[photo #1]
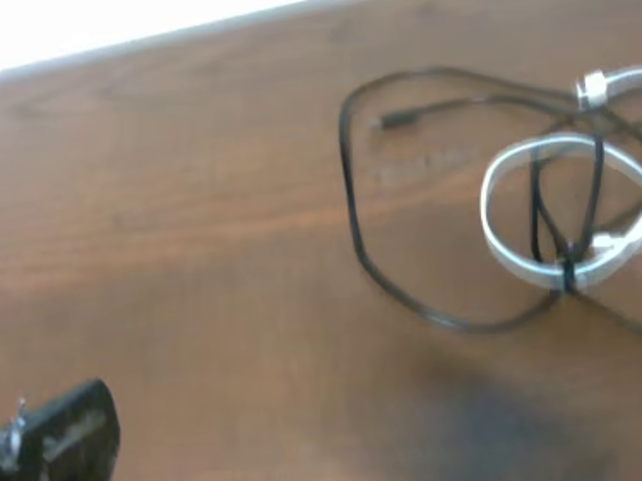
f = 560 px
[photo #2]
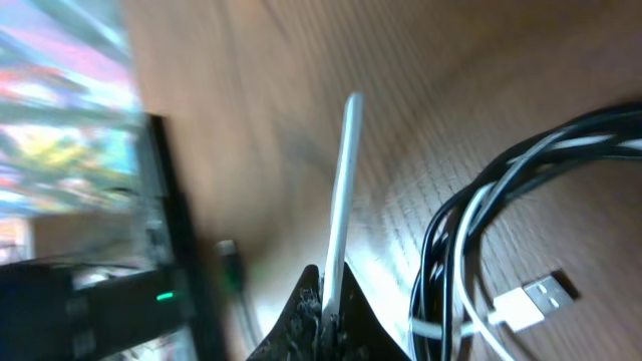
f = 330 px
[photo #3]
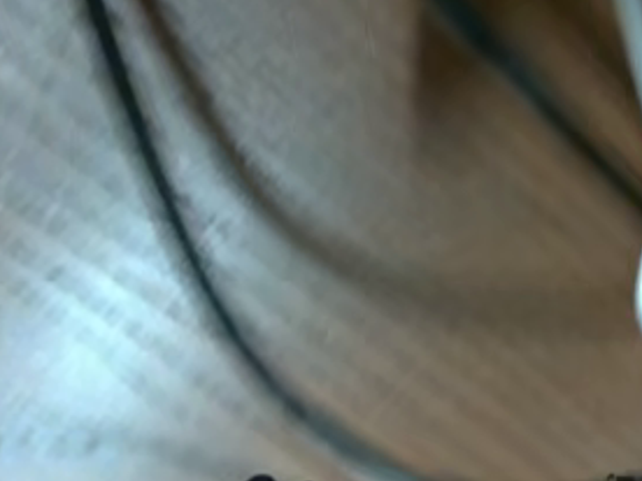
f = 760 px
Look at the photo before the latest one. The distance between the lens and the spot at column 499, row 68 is 0.14 m.
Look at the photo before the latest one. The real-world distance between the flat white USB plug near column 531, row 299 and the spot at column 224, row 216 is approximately 0.24 m.
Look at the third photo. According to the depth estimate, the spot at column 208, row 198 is 0.14 m from the camera.
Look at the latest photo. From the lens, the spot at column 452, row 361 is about 0.15 m away.
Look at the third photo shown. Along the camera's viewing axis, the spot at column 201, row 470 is 0.17 m out.
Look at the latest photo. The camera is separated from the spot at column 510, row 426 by 0.16 m.
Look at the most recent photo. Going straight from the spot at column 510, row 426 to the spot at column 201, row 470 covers 0.07 m.
